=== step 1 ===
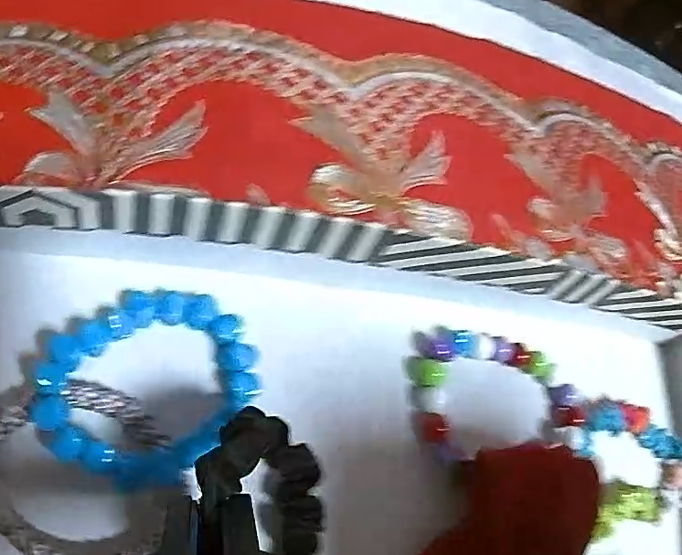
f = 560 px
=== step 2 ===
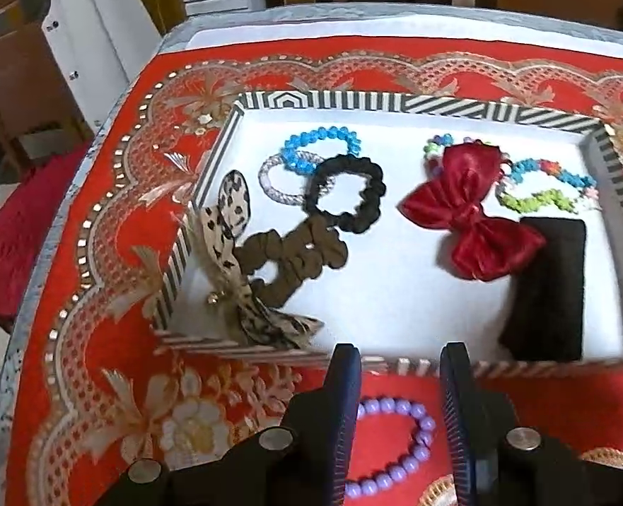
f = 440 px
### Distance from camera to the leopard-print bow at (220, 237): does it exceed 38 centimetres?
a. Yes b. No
b.

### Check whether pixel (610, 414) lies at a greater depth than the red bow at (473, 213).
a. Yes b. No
b.

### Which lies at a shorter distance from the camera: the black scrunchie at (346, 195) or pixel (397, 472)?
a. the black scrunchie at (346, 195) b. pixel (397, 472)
b.

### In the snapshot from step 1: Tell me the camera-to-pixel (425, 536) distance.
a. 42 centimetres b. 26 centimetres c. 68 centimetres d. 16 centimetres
d.

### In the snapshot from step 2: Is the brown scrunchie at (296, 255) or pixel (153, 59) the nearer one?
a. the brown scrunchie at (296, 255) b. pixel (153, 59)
a.

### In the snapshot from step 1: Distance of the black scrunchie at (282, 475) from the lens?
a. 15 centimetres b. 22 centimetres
a.

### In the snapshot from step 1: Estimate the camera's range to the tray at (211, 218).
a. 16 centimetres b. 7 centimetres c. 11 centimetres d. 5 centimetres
a.

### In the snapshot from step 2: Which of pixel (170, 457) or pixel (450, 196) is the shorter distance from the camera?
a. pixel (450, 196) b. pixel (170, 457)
b.

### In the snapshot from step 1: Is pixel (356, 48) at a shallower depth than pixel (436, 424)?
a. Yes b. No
b.

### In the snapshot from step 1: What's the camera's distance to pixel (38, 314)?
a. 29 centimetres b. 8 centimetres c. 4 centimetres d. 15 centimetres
d.

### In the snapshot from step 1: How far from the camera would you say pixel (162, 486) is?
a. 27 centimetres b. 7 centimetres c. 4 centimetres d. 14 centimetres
d.

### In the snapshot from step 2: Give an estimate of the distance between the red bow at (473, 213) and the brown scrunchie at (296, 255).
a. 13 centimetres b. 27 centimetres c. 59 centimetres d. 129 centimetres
a.

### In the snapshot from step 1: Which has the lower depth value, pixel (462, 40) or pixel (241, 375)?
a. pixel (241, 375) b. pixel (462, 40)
a.

